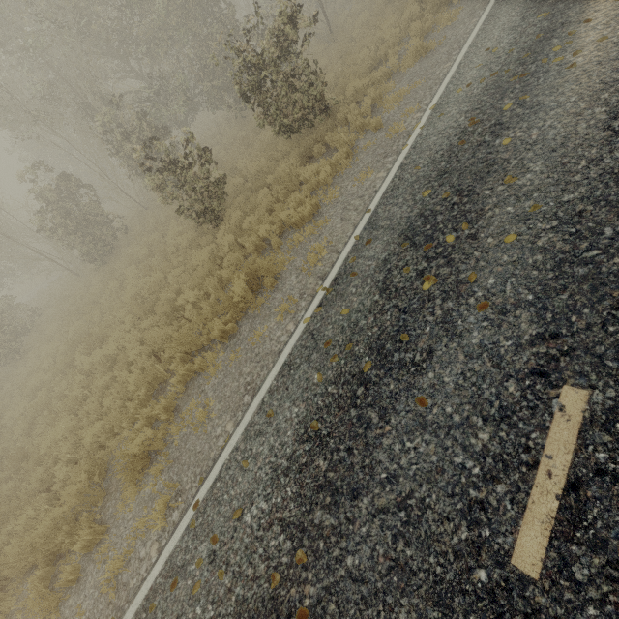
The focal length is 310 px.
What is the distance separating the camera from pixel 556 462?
250cm

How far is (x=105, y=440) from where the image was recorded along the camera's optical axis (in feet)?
23.4

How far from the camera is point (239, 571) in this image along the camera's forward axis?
3.52 metres

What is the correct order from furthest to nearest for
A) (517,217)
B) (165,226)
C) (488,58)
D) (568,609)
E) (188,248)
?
(165,226)
(188,248)
(488,58)
(517,217)
(568,609)

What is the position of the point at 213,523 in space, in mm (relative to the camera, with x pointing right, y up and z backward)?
(-1275, -2839, -4102)

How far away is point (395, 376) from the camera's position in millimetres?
3727

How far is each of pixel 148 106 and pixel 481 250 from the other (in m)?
17.8

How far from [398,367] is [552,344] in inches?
59.9

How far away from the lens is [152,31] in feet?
44.3

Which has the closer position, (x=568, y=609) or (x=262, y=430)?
(x=568, y=609)

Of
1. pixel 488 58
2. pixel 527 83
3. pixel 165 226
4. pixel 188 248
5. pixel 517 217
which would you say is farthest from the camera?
pixel 165 226

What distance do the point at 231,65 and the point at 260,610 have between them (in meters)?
21.6

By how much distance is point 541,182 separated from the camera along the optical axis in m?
4.07

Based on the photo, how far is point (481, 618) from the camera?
2.26 meters

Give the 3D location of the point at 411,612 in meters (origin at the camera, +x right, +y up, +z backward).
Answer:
(0.82, -2.44, -2.49)

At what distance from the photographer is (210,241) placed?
10055mm

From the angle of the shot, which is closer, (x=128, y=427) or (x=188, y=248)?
(x=128, y=427)

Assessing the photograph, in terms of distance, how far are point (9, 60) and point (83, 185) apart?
299 inches

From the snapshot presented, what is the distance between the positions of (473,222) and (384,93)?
23.6 ft

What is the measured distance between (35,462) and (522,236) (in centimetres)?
1210

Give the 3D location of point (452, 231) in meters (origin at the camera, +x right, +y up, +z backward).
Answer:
(2.07, 1.13, -4.48)

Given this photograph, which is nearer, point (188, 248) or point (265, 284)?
point (265, 284)

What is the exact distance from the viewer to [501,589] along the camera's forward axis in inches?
90.0
